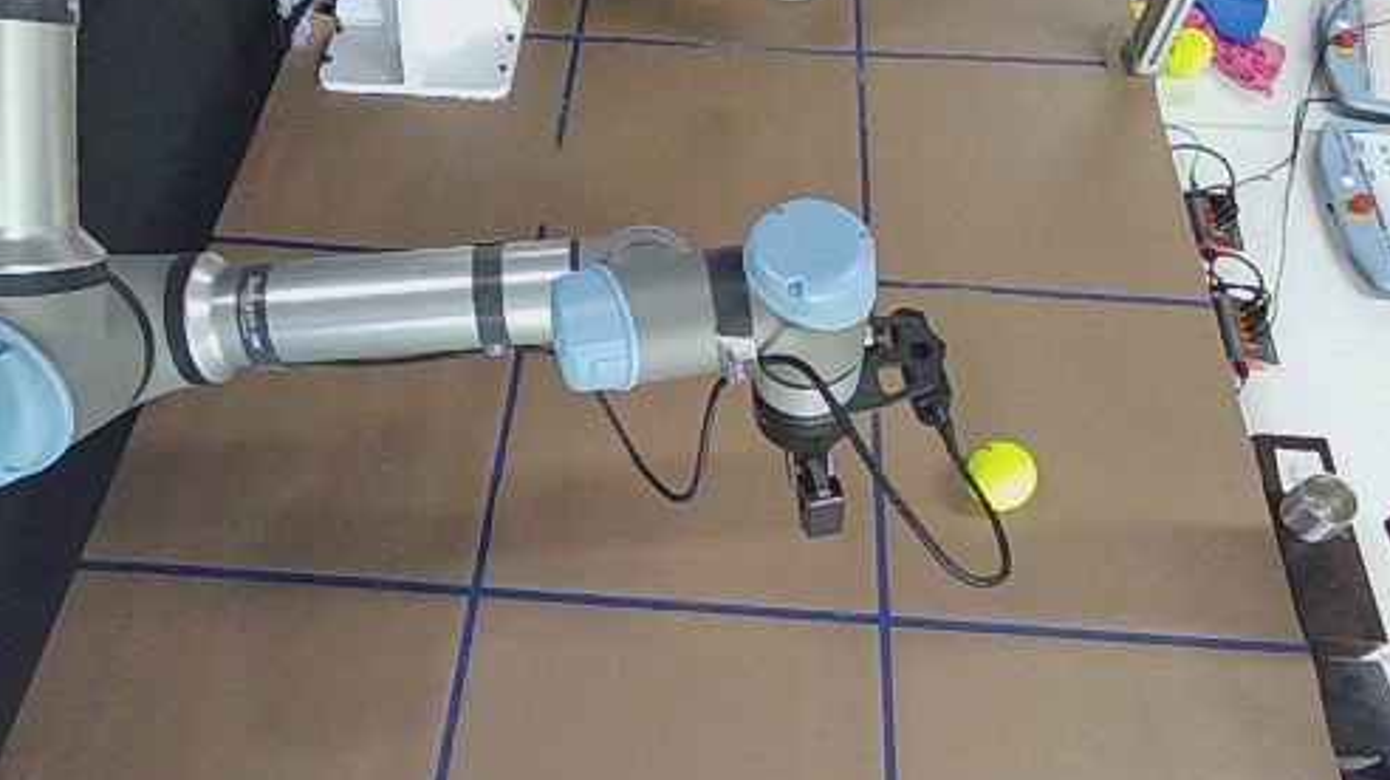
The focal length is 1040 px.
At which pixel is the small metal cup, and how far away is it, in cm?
(1323, 507), 108.2 cm
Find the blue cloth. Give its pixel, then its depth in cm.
(1236, 4), 164.8 cm
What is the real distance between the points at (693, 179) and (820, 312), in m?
0.759
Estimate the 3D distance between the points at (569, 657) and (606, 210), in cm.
54.9
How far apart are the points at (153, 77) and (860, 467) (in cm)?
96.0
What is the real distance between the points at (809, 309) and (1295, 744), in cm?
71.6
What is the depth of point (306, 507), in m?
1.071
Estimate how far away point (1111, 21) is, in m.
1.500
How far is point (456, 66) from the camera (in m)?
1.429
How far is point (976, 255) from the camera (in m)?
1.261
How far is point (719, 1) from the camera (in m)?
1.524
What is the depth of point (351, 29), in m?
1.462
